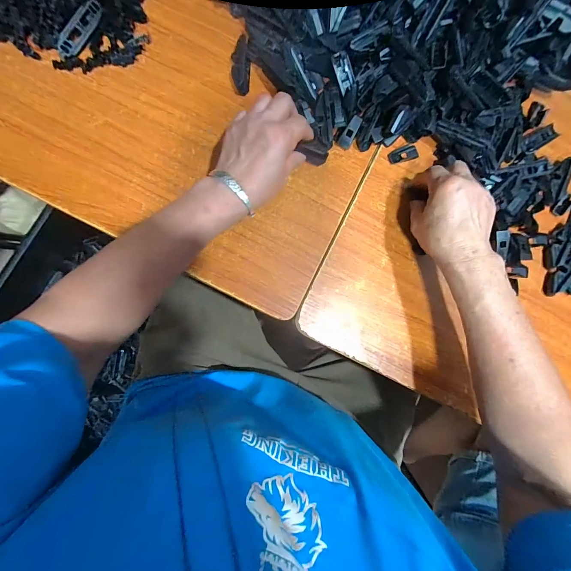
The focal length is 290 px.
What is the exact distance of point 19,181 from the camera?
35.9cm

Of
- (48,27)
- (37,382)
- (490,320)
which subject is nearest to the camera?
(37,382)

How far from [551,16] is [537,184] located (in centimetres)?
19.9

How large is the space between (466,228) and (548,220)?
8.88 inches

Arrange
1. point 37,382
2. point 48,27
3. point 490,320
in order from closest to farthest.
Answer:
point 37,382, point 490,320, point 48,27

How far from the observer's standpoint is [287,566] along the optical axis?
0.534ft

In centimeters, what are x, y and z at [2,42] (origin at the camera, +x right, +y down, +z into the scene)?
(-35.4, -30.4, 36.6)

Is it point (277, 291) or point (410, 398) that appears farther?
point (410, 398)

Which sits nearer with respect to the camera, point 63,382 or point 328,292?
point 63,382

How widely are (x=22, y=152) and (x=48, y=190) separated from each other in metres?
0.060

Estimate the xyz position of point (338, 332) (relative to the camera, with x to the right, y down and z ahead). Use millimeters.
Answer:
(67, 60, 372)

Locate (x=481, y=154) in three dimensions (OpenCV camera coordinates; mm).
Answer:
(251, -168, 375)

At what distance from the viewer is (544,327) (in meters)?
0.405

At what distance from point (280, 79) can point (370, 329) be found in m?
0.333

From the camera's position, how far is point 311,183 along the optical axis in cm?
38.7

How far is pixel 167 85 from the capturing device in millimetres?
388

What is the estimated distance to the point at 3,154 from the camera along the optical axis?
14.20 inches

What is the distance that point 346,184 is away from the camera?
0.393m

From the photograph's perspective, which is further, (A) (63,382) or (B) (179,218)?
(B) (179,218)

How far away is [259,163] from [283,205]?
8.7 centimetres

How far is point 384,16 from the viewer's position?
357 mm

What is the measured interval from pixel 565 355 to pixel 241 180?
485mm

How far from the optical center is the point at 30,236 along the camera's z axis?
638 mm
